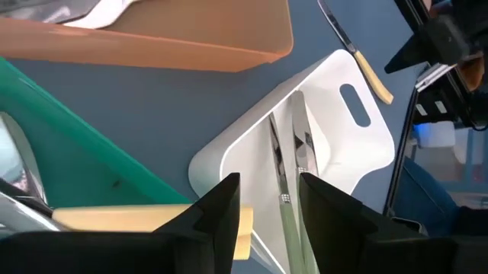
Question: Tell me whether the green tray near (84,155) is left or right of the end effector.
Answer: Left

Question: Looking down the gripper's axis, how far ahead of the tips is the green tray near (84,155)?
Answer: 69 millimeters

